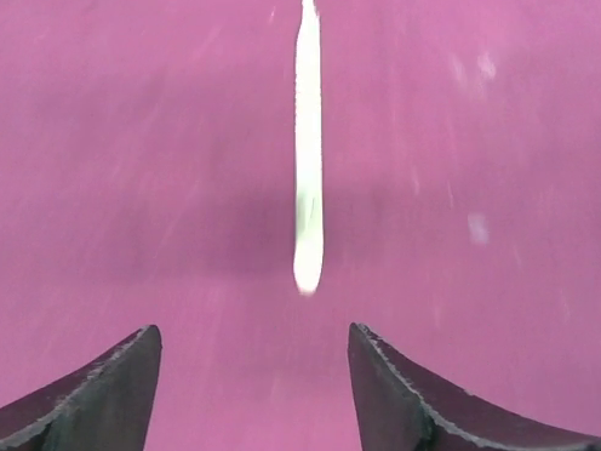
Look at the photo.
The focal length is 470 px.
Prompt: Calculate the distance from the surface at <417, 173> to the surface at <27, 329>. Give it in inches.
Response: Looks like 7.3 inches.

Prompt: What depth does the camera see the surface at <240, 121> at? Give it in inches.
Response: Approximately 7.5 inches.

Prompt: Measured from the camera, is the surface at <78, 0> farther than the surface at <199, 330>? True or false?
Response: False.

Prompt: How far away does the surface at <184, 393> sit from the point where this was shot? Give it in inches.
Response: The surface at <184, 393> sits about 8.5 inches away.

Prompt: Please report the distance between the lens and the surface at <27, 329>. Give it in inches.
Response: Roughly 8.0 inches.

